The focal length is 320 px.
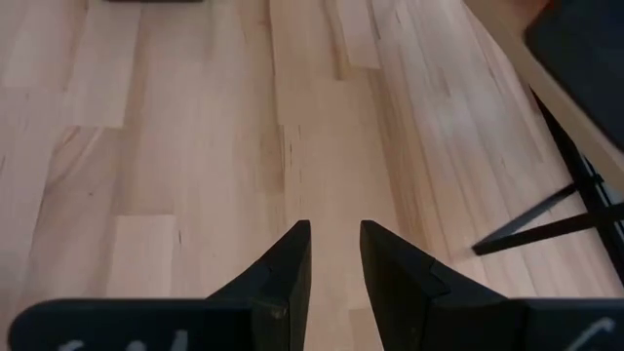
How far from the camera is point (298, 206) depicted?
0.286 m

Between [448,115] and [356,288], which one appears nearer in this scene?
[356,288]

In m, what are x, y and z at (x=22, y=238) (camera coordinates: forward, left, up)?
(0.219, 0.201, -0.041)

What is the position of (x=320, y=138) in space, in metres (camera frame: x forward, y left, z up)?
(0.323, -0.009, 0.041)

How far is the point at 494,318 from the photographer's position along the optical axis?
4.2cm

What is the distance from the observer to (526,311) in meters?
0.037

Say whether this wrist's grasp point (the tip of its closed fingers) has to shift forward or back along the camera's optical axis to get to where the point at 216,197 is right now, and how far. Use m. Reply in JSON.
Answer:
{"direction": "forward", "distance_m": 0.160}

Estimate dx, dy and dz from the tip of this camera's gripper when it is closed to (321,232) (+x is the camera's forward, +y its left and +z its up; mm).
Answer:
(173, 2, -29)

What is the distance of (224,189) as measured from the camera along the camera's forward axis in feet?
0.898

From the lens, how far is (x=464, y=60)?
447 millimetres

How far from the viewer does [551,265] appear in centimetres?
34.2

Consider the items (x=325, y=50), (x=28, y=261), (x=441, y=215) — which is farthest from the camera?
(x=325, y=50)

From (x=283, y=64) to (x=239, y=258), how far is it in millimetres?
215

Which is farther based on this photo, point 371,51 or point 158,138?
point 371,51

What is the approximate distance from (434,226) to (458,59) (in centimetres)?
26.4

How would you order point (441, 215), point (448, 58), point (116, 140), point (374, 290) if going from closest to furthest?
point (374, 290) < point (116, 140) < point (441, 215) < point (448, 58)

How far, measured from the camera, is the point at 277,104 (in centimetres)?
32.5

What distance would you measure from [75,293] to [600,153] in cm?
36.5

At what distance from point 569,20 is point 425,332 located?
0.230 meters

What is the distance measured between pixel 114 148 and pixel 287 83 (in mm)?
177

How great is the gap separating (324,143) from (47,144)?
23.4 centimetres

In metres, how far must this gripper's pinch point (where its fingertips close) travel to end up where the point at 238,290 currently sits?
0.055

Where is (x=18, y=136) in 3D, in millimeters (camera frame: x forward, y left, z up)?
(244, 229, 33)

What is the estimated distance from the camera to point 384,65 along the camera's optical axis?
0.396 metres

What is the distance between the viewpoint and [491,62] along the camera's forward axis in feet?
1.524

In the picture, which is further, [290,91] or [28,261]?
[290,91]

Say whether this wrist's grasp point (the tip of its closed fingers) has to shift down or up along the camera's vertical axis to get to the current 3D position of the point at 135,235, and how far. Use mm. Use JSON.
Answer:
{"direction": "down", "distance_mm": 25}
